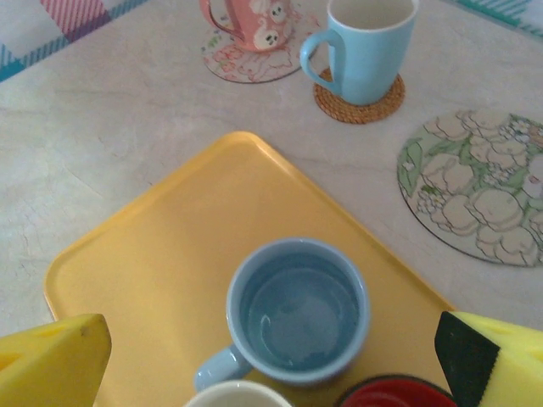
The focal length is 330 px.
Relative to the camera, the pink coaster sits at a depth of 45 cm.
The real-world distance between the yellow tray seen at (145, 255) and the blue cup seen at (297, 309) is approximately 16 cm.
To fit around the blue cup, the fingers should spread 9 cm.
From the viewpoint of this photo, the pink mug is 42 cm away.
